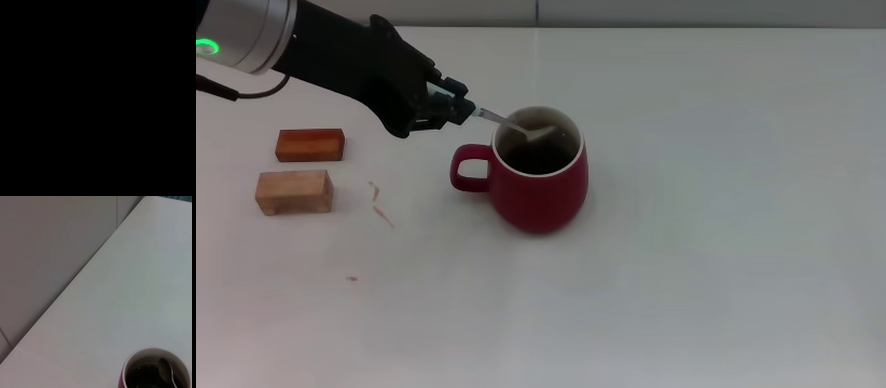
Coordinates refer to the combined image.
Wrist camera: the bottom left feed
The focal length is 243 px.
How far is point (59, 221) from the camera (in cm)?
41.7
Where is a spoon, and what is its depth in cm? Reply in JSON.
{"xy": [166, 370], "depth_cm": 30.8}
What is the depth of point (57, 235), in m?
0.424
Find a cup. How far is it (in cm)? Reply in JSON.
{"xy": [127, 369], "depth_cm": 30.0}
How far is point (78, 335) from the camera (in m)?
0.414
